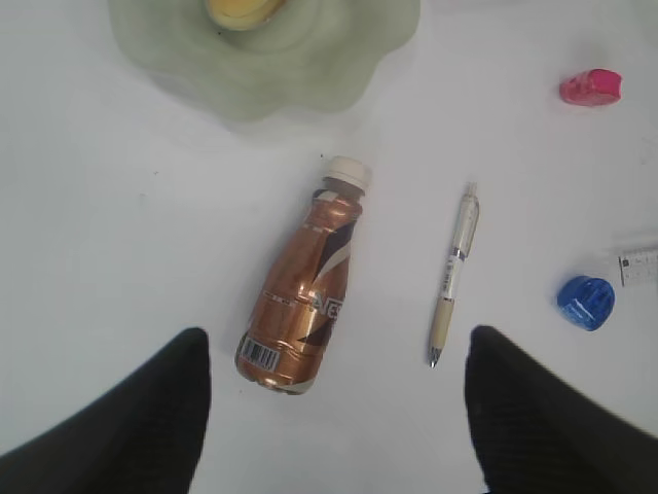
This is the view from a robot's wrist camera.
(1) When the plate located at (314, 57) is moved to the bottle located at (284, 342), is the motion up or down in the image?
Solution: down
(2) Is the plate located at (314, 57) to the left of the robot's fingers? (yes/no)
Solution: yes
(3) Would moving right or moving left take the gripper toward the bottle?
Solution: left
